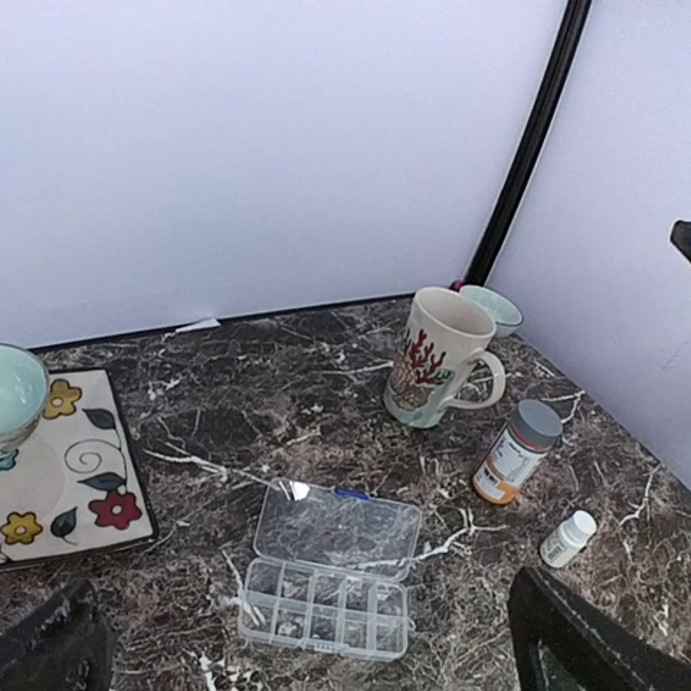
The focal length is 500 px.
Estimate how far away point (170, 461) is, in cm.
43.2
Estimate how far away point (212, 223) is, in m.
0.568
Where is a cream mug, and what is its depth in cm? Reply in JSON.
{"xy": [448, 331], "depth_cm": 46.4}
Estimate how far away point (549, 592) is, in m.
0.078
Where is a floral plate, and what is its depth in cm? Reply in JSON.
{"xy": [64, 495], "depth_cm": 36.1}
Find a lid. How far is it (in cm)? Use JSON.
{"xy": [320, 526], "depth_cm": 41.3}
